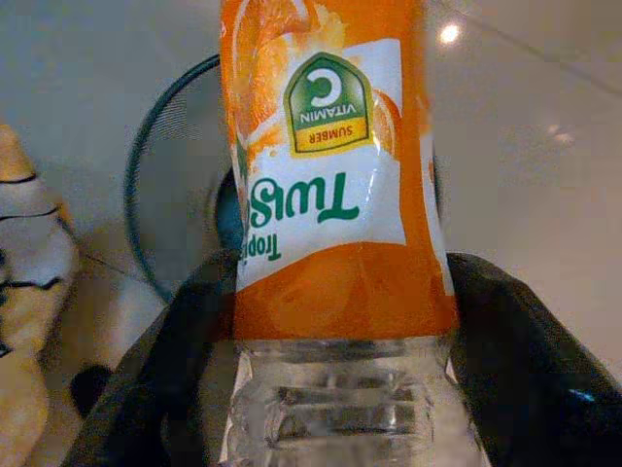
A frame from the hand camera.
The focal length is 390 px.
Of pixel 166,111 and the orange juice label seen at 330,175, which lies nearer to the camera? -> The orange juice label seen at 330,175
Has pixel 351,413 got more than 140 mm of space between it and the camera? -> No
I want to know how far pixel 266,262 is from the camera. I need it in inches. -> Around 3.2 in
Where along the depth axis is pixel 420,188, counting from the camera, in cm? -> Around 8.0 cm
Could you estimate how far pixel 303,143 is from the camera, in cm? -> Around 8.2 cm
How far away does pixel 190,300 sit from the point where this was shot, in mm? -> Around 74 mm
